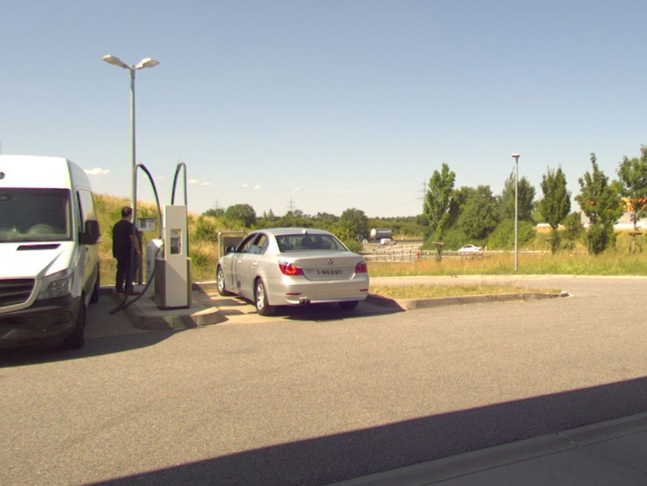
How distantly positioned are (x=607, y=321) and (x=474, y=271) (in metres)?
17.7

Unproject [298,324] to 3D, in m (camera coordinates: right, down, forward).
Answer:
(-0.35, 1.22, 9.54)

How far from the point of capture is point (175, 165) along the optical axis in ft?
38.4

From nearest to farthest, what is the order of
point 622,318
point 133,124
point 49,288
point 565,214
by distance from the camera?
point 49,288 → point 622,318 → point 133,124 → point 565,214

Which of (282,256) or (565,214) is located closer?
(282,256)

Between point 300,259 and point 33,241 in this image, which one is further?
point 300,259

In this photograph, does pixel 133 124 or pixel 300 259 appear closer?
pixel 300 259

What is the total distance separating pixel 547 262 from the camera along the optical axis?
1022 inches

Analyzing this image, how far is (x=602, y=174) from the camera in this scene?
92.5 ft

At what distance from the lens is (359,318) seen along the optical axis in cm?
998

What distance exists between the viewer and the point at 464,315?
9.83 meters

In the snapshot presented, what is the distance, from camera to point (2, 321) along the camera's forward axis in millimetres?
7303

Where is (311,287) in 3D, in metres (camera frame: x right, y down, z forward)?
(-0.17, 0.68, 9.88)

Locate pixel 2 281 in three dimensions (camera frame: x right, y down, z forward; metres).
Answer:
(-3.59, 0.41, 7.37)

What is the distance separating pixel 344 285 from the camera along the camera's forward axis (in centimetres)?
1009

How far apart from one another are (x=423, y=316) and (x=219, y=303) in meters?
4.01

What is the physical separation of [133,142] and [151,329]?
22.3ft

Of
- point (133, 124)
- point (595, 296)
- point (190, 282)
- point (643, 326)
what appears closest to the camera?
point (643, 326)

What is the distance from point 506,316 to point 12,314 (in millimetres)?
6993

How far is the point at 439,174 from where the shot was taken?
31505mm

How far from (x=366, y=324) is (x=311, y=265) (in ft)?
4.55

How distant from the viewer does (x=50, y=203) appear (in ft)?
31.2

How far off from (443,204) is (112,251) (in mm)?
21790
